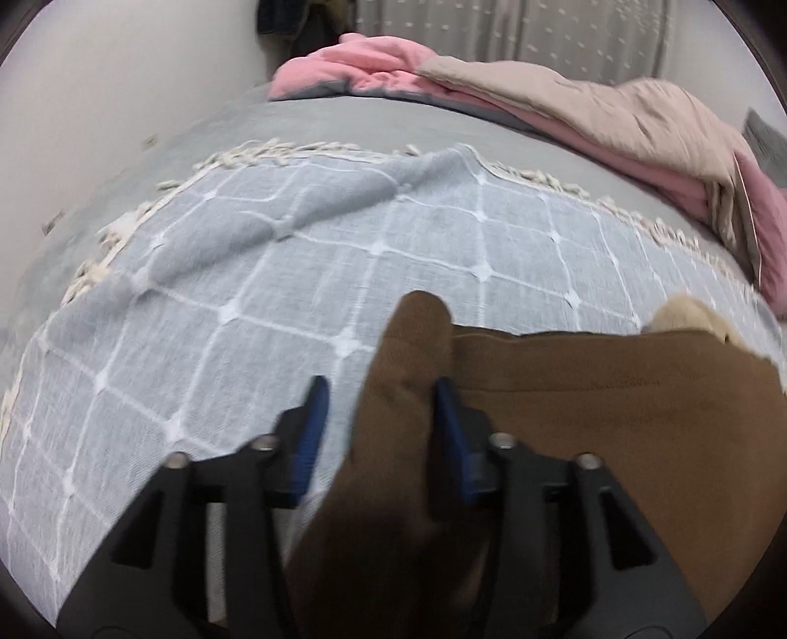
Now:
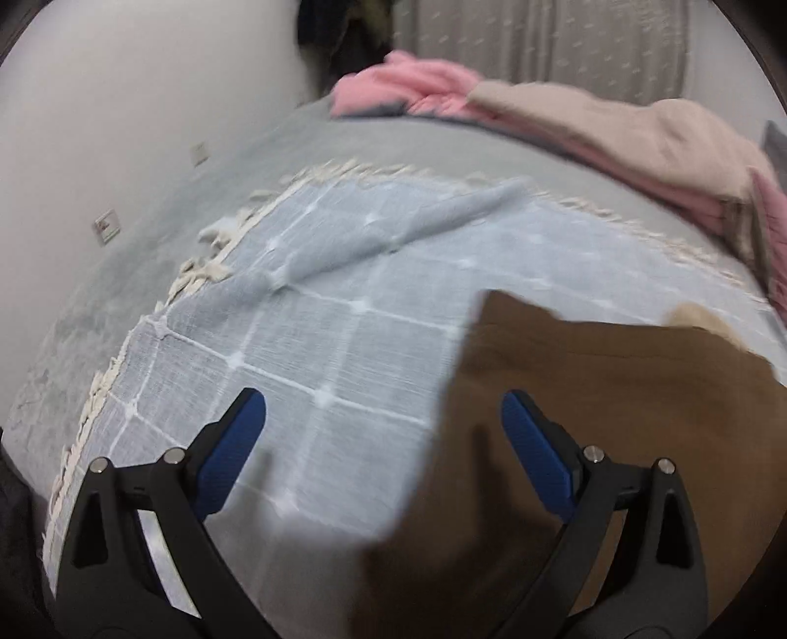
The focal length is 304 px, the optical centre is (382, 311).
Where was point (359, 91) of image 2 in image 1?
[298, 70]
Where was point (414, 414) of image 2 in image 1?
hidden
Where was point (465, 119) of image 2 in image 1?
[415, 95]
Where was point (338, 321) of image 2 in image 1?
[201, 332]
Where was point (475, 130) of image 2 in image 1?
[426, 107]
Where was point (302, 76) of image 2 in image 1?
[261, 65]
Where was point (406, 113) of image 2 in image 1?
[351, 92]
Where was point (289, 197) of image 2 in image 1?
[193, 185]
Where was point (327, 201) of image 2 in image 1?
[228, 185]
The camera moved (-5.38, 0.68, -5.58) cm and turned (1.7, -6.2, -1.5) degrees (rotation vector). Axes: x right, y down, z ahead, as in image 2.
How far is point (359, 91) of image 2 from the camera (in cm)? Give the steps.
Match in image 1: (298, 70)
Lens distortion: too large to triangulate
Depth by eye ≈ 55.4 cm
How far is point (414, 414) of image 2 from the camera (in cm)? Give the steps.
Match in image 1: hidden, so can't triangulate
Depth by eye ≈ 17.1 cm
